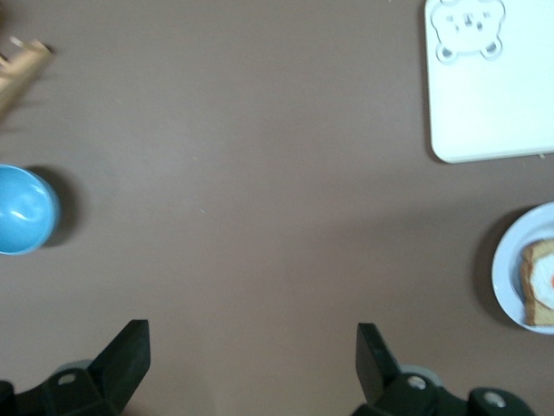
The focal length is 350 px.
<question>Range to the pale round plate (inches)?</question>
<answer>22.4 inches</answer>
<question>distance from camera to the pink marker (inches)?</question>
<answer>not found</answer>
